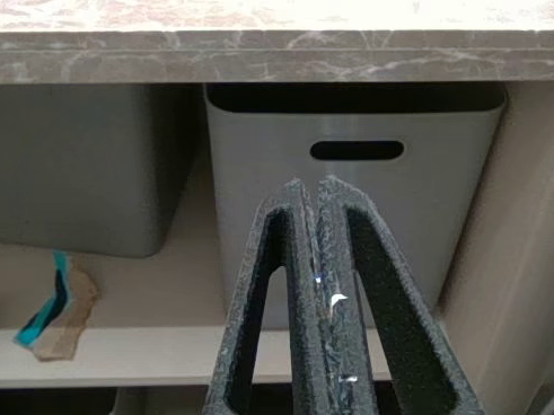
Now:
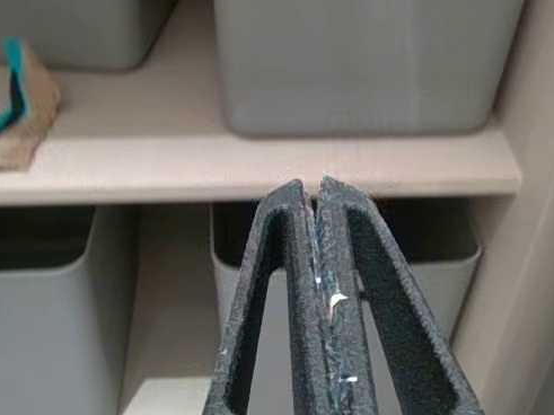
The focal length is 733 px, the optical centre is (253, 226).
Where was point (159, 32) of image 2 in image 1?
[169, 224]
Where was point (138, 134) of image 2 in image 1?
[157, 323]
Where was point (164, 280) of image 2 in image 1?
hidden
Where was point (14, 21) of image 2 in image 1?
[57, 223]
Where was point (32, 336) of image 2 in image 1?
out of view
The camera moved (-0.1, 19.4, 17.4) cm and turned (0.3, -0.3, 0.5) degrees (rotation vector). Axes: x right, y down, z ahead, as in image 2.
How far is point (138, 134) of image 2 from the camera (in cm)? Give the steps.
Same point in image 1: (157, 323)
Lens distortion: small
With the camera's turn undone = (157, 323) rotated by (-0.3, 0.3, -0.5) degrees = (162, 328)
Shift in y = 328 - 134 = 194 px
Pixels from centre = 328 - 226 = 102 px
Depth = (focal length × move down - pixels from centre × move ahead) / shift = (733 × 19.4 - 102 × 17.4) / 194 = (14220.2 - 1774.8) / 194 = 12445.4 / 194 = 64.2 cm
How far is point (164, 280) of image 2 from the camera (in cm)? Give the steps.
Same point in image 1: hidden, so can't triangulate
Depth by eye ≈ 105.0 cm
